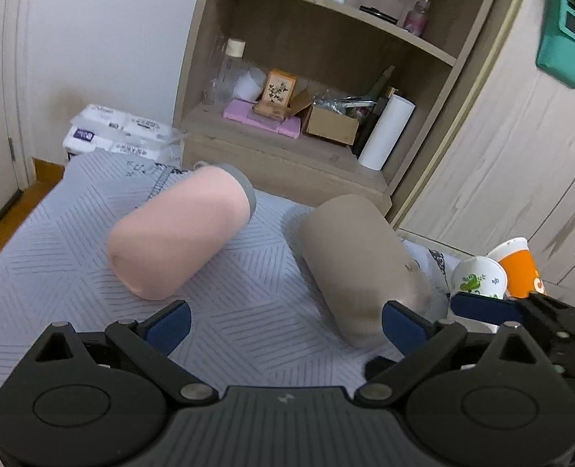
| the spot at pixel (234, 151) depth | 0.56 meters. |
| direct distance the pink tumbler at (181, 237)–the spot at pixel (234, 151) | 0.42 meters. |
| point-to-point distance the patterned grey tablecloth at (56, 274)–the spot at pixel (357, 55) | 0.77 meters. |
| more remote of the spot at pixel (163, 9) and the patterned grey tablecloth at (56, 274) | The spot at pixel (163, 9). |
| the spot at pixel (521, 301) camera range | 0.16 meters. |
